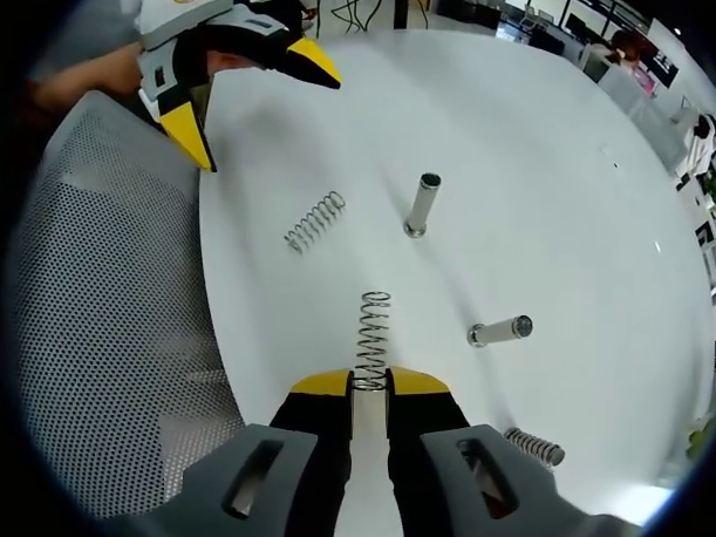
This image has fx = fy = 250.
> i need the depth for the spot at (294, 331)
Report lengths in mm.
163 millimetres.
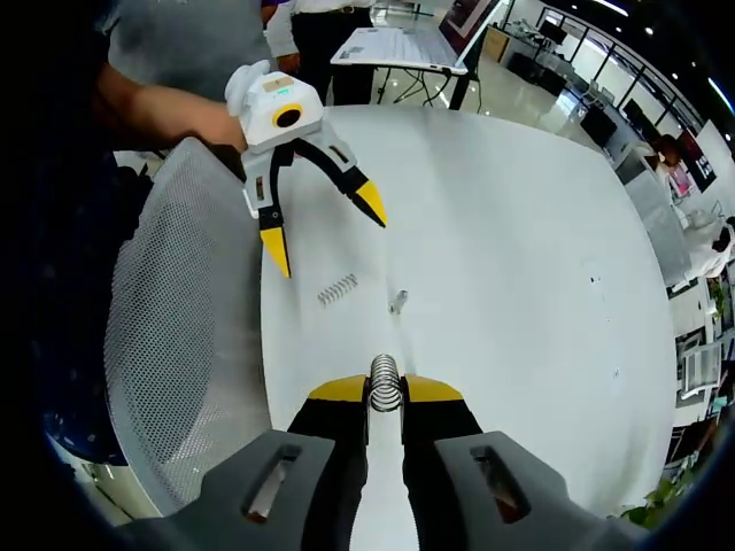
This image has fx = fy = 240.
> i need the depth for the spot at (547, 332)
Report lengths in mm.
303 millimetres.
